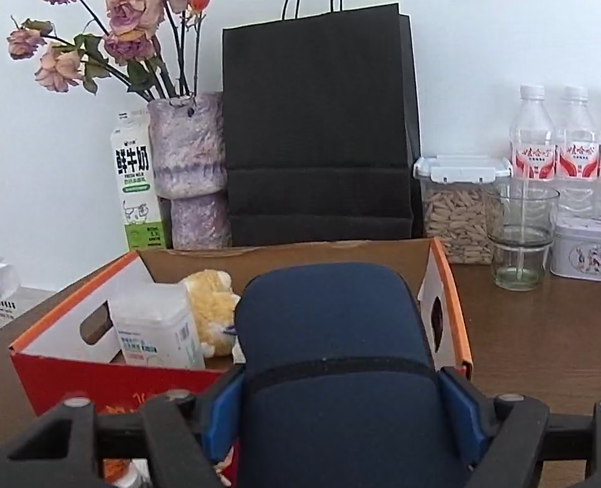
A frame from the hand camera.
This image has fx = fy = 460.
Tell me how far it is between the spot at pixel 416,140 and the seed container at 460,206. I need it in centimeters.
That's roughly 11.3 centimeters.
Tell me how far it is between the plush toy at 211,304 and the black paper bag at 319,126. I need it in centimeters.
That's roughly 28.4 centimeters.
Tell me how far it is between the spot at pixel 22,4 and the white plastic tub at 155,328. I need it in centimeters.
That's roughly 98.3 centimeters.
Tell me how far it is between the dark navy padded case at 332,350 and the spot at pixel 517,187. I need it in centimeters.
That's roughly 45.9 centimeters.
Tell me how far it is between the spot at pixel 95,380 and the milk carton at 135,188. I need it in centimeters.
That's roughly 49.5 centimeters.
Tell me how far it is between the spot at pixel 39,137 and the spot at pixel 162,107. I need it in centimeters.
That's roughly 49.7 centimeters.
